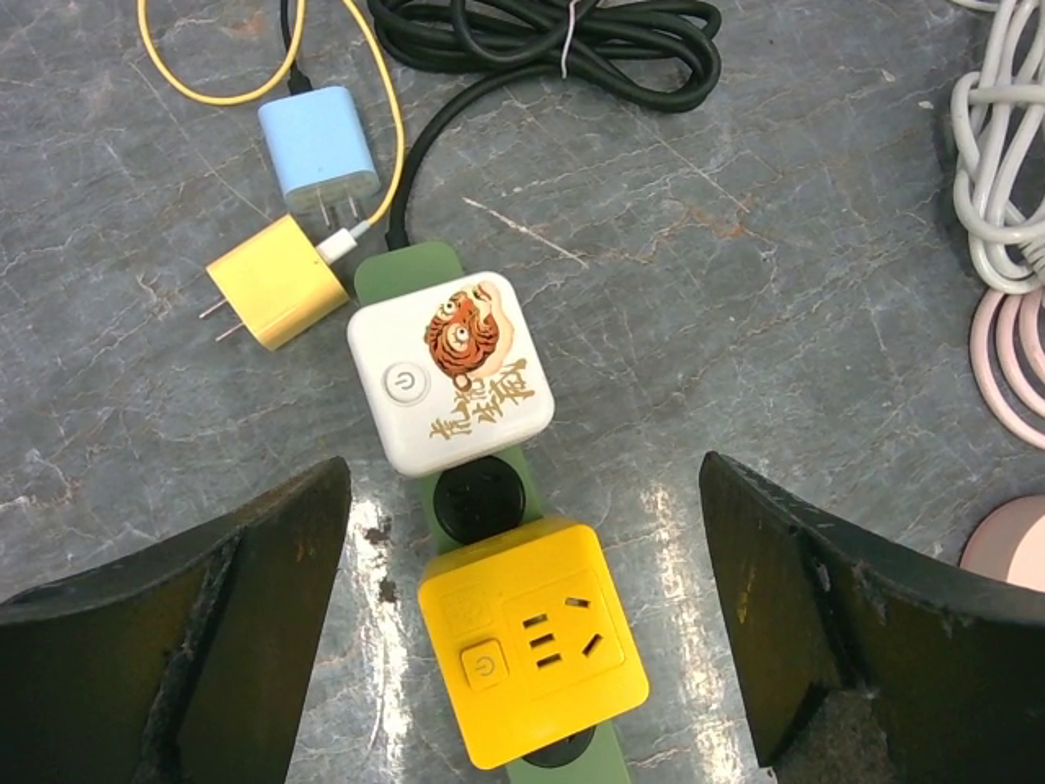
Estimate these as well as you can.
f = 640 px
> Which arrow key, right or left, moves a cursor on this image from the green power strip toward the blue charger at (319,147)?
left
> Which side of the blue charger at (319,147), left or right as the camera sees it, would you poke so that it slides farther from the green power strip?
right
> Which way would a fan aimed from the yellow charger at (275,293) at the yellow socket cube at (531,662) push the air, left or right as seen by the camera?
right
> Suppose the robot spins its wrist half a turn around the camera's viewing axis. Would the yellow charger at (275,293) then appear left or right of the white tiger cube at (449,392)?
right
